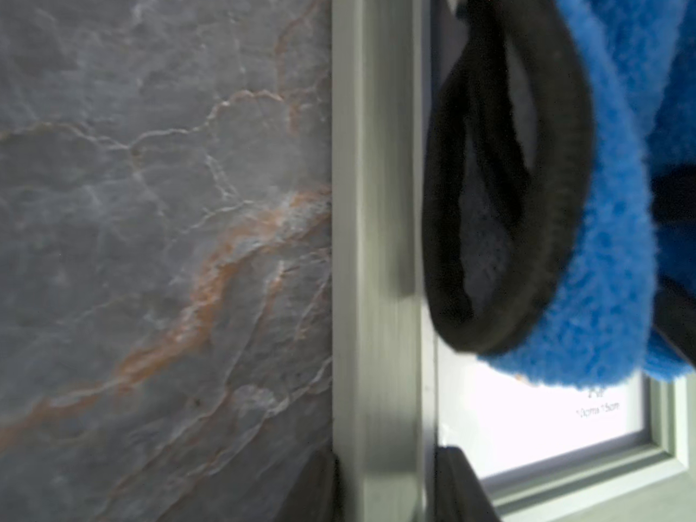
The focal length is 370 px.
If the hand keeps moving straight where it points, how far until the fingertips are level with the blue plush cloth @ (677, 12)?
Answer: 15 mm
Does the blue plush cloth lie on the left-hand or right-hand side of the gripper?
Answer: Right
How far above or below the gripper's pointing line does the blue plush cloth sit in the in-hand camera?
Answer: Up: 96 mm
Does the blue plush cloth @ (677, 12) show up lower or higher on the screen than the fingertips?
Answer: Higher
